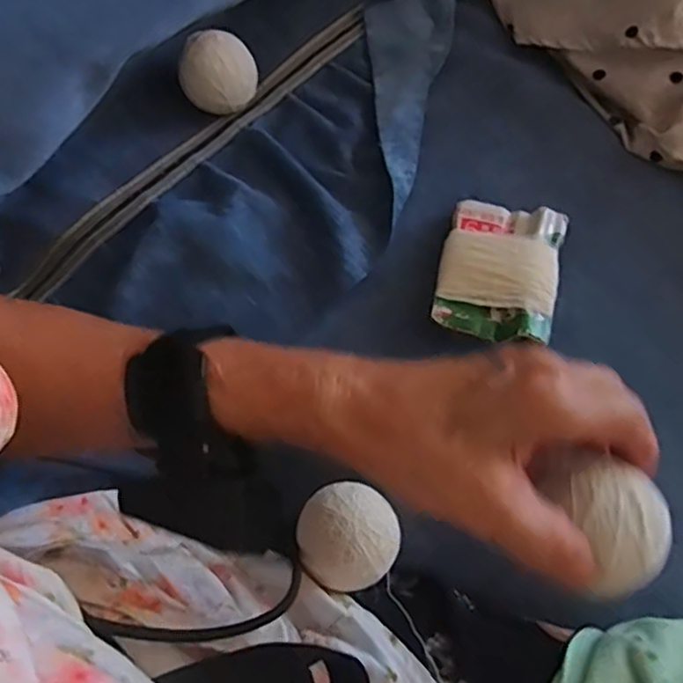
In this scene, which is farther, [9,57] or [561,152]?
[561,152]

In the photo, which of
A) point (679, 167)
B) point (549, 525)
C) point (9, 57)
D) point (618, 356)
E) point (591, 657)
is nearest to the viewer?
point (549, 525)

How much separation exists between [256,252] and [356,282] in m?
0.07

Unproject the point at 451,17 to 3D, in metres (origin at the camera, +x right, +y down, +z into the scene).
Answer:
(0.092, -0.272, 0.551)

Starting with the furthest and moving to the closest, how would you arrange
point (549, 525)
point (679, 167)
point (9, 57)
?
point (679, 167) > point (9, 57) > point (549, 525)

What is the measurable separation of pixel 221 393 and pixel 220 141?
296 millimetres

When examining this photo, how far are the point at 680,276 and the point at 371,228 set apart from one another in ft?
0.72

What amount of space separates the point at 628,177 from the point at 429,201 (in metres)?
0.16

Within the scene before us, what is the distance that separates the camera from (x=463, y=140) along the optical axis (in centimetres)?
49.8

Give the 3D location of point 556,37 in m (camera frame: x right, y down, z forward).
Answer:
(0.176, -0.249, 0.538)

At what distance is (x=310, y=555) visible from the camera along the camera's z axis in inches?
13.78

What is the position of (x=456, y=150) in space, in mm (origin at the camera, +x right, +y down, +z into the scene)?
(86, -143, 492)

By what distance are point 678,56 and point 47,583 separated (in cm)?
53.4

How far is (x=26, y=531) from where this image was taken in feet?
1.11

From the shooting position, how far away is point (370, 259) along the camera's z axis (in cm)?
43.5

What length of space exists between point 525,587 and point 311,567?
12.6 cm

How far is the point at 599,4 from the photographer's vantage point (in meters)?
0.52

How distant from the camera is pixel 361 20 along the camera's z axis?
55.0 cm

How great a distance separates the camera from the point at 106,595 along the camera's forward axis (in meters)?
0.28

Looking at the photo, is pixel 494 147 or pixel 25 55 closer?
pixel 25 55

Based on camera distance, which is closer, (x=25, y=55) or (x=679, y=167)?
(x=25, y=55)

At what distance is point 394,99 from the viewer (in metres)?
0.50

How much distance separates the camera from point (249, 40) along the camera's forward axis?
1.680ft
